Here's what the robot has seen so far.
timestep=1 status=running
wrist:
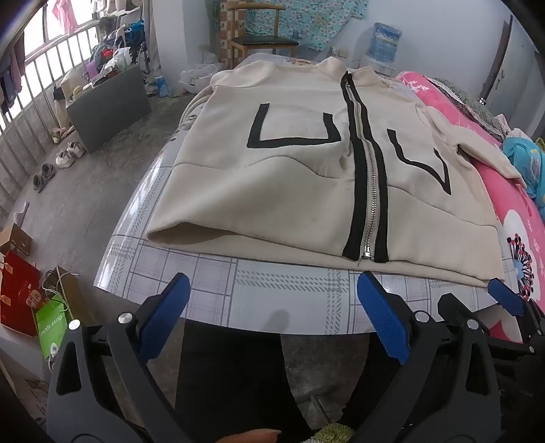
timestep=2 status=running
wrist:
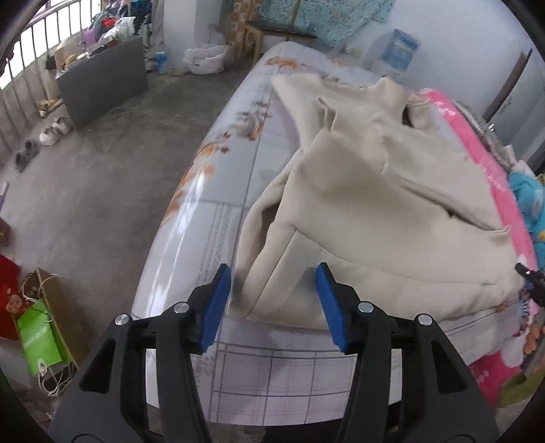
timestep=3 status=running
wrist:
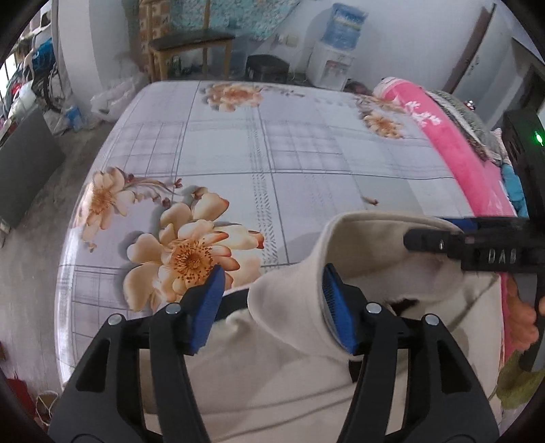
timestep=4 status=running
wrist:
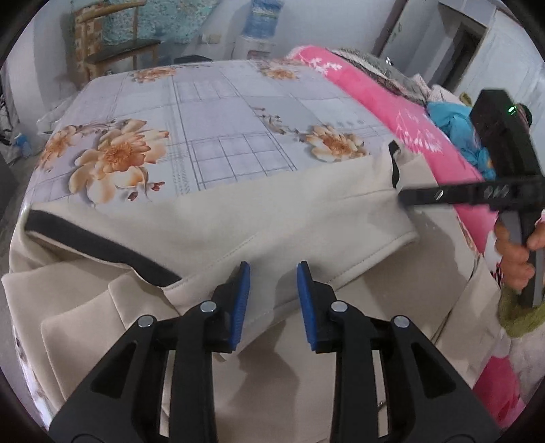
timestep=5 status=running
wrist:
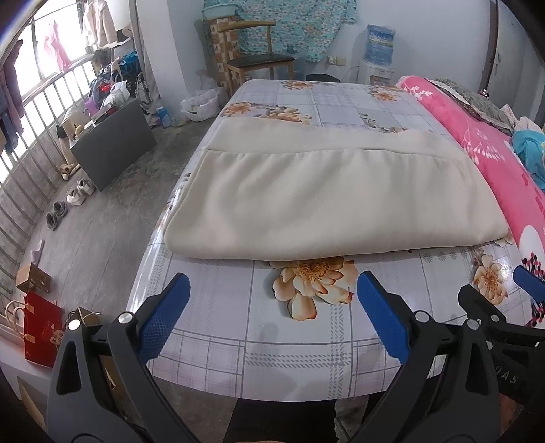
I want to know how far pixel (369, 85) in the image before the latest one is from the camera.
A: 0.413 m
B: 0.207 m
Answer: A: 0.413 m
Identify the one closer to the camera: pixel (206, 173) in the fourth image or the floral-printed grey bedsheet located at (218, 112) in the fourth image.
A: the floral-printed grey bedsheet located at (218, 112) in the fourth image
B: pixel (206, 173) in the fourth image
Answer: B: pixel (206, 173) in the fourth image
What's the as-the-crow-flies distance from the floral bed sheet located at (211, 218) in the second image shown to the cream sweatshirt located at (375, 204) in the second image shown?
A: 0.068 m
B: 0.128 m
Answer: B: 0.128 m
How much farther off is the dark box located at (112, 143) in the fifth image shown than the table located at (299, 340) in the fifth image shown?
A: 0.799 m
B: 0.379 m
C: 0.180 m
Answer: A: 0.799 m
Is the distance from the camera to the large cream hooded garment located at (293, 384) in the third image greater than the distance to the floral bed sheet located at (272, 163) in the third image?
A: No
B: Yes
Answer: A: No
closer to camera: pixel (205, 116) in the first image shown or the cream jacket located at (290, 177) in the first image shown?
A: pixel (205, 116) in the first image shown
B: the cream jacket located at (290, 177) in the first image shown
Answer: B: the cream jacket located at (290, 177) in the first image shown
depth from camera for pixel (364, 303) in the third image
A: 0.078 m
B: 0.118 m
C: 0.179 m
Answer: A: 0.078 m
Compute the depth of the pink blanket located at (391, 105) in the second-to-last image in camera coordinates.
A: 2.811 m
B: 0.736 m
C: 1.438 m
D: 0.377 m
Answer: D: 0.377 m
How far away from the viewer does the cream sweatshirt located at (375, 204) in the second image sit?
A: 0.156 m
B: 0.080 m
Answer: A: 0.156 m
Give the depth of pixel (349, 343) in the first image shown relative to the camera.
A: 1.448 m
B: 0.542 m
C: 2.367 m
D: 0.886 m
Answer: B: 0.542 m
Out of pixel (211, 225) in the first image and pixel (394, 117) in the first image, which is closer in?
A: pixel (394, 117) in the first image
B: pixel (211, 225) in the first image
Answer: B: pixel (211, 225) in the first image
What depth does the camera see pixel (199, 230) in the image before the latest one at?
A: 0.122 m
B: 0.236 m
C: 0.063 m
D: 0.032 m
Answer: A: 0.122 m
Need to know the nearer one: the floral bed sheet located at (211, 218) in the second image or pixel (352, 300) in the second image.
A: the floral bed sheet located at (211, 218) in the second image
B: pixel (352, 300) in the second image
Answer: B: pixel (352, 300) in the second image
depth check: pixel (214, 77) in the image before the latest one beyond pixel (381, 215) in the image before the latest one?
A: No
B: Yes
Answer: B: Yes
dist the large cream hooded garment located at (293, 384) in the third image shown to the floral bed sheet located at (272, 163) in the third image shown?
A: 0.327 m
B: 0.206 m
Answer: B: 0.206 m
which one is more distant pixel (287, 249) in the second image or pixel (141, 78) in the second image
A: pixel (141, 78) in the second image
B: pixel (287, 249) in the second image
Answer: A: pixel (141, 78) in the second image
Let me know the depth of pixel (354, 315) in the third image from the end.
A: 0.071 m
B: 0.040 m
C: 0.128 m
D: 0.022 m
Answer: A: 0.071 m
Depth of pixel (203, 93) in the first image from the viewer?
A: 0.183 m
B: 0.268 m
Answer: B: 0.268 m
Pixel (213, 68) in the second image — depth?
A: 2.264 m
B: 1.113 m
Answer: B: 1.113 m
